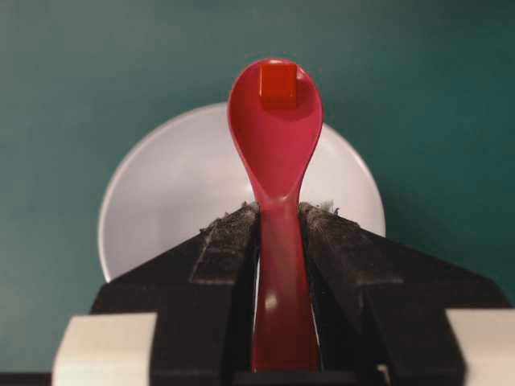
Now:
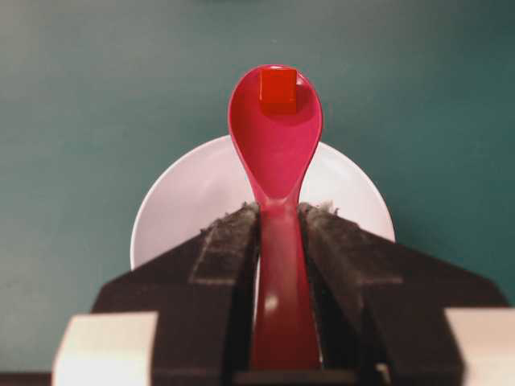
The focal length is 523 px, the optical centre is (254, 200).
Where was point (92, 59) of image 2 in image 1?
[55, 41]
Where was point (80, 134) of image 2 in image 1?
[43, 121]
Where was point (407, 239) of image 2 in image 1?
[400, 221]
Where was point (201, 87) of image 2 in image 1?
[174, 67]
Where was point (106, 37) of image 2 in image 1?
[70, 17]
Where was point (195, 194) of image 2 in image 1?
[168, 179]
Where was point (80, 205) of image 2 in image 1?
[44, 197]
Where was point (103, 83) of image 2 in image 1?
[68, 66]
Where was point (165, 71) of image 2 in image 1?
[134, 52]
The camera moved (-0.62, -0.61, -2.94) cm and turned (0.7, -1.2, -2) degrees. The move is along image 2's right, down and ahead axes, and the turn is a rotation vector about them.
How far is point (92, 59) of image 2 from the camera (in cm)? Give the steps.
Match in image 1: (55, 41)
Lens distortion: small
With the camera's turn undone = (55, 41) rotated by (-0.7, 1.2, 2) degrees = (74, 43)
Shift in x = 74 - 92 = -18 px
Pixels from centre = 74 - 254 = -180 px
Depth = (focal length × move right - pixels from centre × move ahead) / shift = (523 × (-0.62) - (-180) × (-2.94)) / (-18) = (-324.26 - 529.2) / (-18) = -853.46 / (-18) = 47.4 cm
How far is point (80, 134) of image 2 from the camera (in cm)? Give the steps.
Match in image 1: (43, 121)
Lens distortion: small
With the camera's turn undone = (43, 121) rotated by (-0.7, 1.2, 2) degrees = (59, 121)
Shift in x = 59 - 80 = -21 px
Pixels from centre = 59 - 254 = -195 px
Depth = (focal length × move right - pixels from centre × move ahead) / shift = (523 × (-0.62) - (-195) × (-2.94)) / (-21) = (-324.26 - 573.3) / (-21) = -897.56 / (-21) = 42.7 cm
